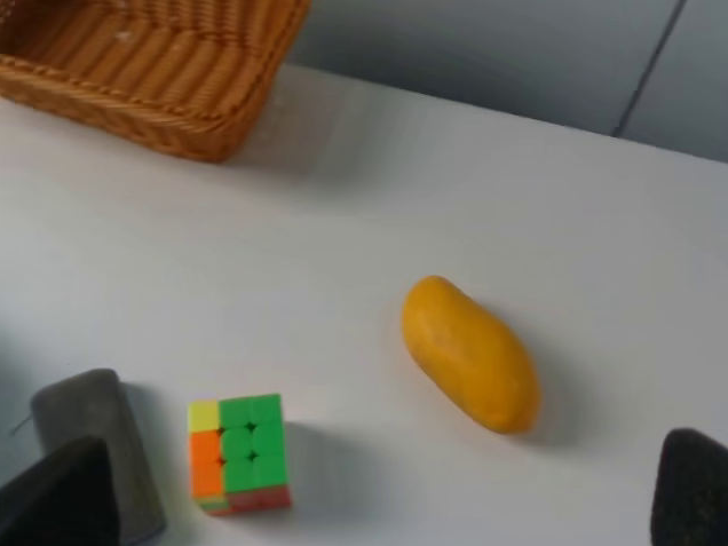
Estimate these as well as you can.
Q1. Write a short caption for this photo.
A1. A few everyday objects are spread out on a white tabletop between dark gripper fingers.

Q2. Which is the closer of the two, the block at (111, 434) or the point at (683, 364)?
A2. The block at (111, 434)

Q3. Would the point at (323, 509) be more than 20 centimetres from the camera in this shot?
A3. Yep

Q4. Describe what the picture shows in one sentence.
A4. A white table holds a brown woven basket, a puzzle cube, a smooth yellow-orange oblong object and a dark grey rounded block, with dark gripper fingertips at the lower edges.

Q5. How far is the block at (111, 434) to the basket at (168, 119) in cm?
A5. 20.9 centimetres

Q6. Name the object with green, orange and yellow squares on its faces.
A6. A Rubik's-style puzzle cube

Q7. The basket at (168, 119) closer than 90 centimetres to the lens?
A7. Yep

